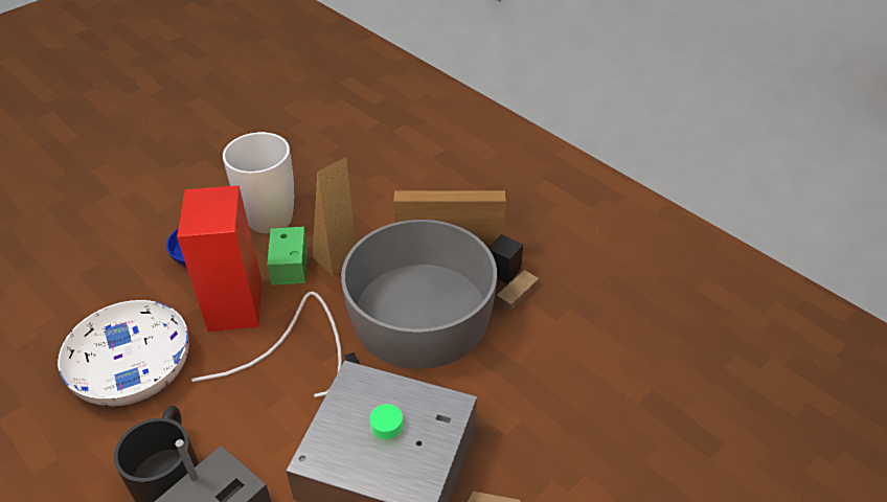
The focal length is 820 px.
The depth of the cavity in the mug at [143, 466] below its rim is 2.1 in.
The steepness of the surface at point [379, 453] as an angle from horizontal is 0 deg.
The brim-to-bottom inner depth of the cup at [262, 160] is 4.6 in.
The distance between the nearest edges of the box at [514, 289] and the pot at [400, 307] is 0.4 in.
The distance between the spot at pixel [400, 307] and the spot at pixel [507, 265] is 5.8 in.
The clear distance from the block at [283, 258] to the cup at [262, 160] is 1.0 in.
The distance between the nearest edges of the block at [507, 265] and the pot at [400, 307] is 0.8 in.
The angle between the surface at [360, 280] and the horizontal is 83 deg.
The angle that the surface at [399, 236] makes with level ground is 86 deg.
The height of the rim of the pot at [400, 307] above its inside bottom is 2.8 in.
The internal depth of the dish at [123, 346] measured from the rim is 1.4 in.
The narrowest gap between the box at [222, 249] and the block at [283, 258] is 0.5 in.
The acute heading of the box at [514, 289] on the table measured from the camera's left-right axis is 49 deg.
